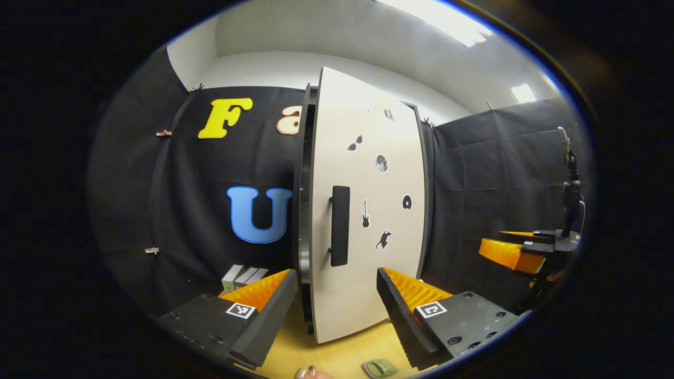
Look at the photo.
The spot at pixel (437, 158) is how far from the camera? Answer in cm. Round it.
120cm.
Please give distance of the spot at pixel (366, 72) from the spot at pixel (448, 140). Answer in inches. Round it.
39in.
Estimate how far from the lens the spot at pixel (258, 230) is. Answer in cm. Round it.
75cm.
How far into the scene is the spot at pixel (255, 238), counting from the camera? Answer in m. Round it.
0.74m.
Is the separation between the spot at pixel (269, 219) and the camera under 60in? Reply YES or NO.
YES.
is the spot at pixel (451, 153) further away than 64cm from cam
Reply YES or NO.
YES.
